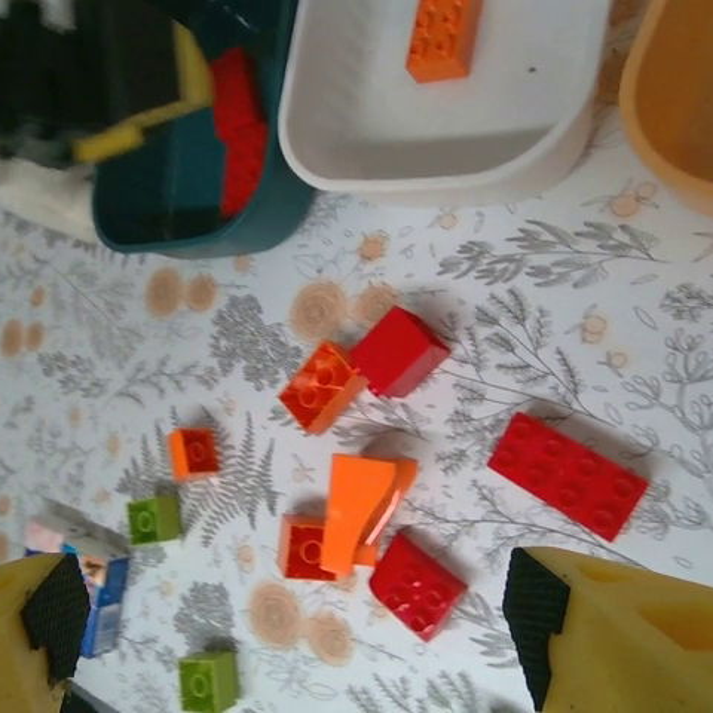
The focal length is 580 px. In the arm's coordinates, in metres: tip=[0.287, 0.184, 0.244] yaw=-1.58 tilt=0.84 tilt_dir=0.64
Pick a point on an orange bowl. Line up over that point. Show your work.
Orange bowl: pixel (694, 134)
Where the gripper would land: (552, 504)
Offset right in the picture ≈ 0.075 m
Offset up in the picture ≈ 0.166 m
Picture right, in the arm's axes = (cos(yaw), sin(yaw)) = (cos(-1.58), sin(-1.58)) = (-0.009, -1.000)
Picture up, in the arm's axes = (-sin(yaw), cos(yaw)) = (1.000, -0.009)
Move = offset right × picture right + offset up × picture up = 0.075 × (-0.009, -1.000) + 0.166 × (1.000, -0.009) = (0.165, -0.076) m
New position = tip + move = (0.287, 0.184) + (0.165, -0.076) = (0.452, 0.108) m
Distance to move = √(0.165² + (-0.076)²) = 0.182 m
Lined up to begin with (within 0.02 m)? 0.182 ≥ 0.02, so no
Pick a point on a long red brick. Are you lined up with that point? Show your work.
Long red brick: pixel (568, 473)
Where the gripper would land: (552, 504)
Offset right in the picture ≈ 0.008 m
Offset up in the picture ≈ 0.014 m
Picture right, in the arm's axes = (cos(yaw), sin(yaw)) = (cos(-1.58), sin(-1.58)) = (-0.009, -1.000)
Picture up, in the arm's axes = (-sin(yaw), cos(yaw)) = (1.000, -0.009)
Move = offset right × picture right + offset up × picture up = 0.008 × (-0.009, -1.000) + 0.014 × (1.000, -0.009) = (0.014, -0.008) m
New position = tip + move = (0.287, 0.184) + (0.014, -0.008) = (0.301, 0.176) m
Distance to move = √(0.014² + (-0.008)²) = 0.016 m
Lined up (within 0.02 m)? 0.016 < 0.02, so yes
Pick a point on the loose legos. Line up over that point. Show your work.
Loose legos: pixel (363, 507)
Where the gripper would land: (552, 504)
Offset right in the picture ≈ -0.092 m
Offset up in the picture ≈ -0.003 m
Picture right, in the arm's axes = (cos(yaw), sin(yaw)) = (cos(-1.58), sin(-1.58)) = (-0.009, -1.000)
Picture up, in the arm's axes = (-sin(yaw), cos(yaw)) = (1.000, -0.009)
Move = offset right × picture right + offset up × picture up = -0.092 × (-0.009, -1.000) + (-0.003) × (1.000, -0.009) = (-0.002, 0.092) m
New position = tip + move = (0.287, 0.184) + (-0.002, 0.092) = (0.285, 0.276) m
Distance to move = √((-0.002)² + 0.092²) = 0.092 m
Lined up to begin with (within 0.02 m)? 0.092 ≥ 0.02, so no
